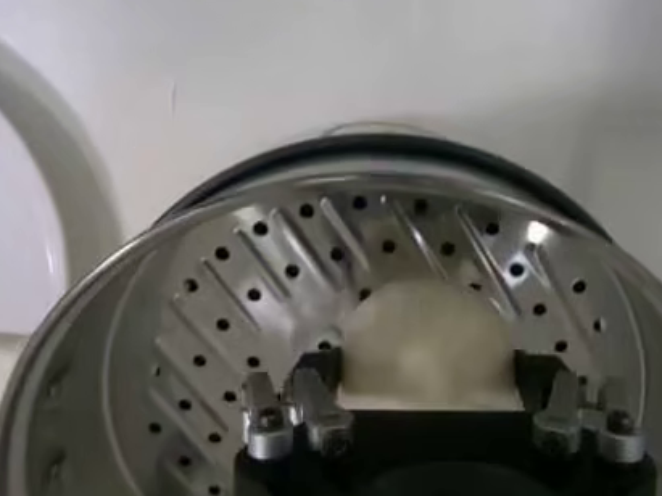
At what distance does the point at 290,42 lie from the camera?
36.3 cm

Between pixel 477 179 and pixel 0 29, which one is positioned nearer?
pixel 477 179

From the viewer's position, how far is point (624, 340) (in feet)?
0.823

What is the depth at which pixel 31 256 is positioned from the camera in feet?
1.361

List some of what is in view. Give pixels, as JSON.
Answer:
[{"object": "bun", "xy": [421, 337]}]

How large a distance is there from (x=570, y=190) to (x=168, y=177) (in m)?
0.302

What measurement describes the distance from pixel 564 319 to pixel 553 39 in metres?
0.213

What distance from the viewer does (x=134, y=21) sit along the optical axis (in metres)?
0.363

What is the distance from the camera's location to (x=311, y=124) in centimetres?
38.1

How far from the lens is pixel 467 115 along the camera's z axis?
373 mm

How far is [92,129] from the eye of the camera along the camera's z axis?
0.389 meters

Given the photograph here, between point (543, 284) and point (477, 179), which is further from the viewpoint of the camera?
point (543, 284)

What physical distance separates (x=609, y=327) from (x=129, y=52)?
13.58 inches

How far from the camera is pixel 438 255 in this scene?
0.249 m

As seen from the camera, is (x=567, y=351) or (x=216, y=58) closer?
(x=567, y=351)

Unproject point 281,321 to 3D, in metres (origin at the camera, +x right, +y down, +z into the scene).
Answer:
(-0.024, 0.036, 0.268)

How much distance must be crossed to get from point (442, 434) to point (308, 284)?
0.402 ft

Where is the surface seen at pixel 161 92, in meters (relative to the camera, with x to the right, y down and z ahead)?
(-0.115, -0.107, 0.378)
